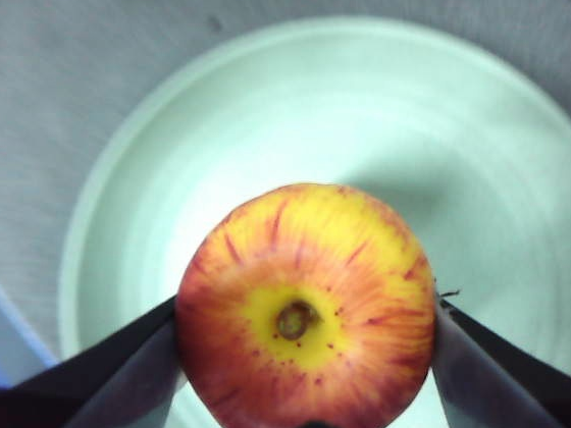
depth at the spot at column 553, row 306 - 6.5 in
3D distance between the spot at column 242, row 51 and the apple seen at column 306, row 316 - 4.5 in
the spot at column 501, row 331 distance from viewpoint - 6.5 in
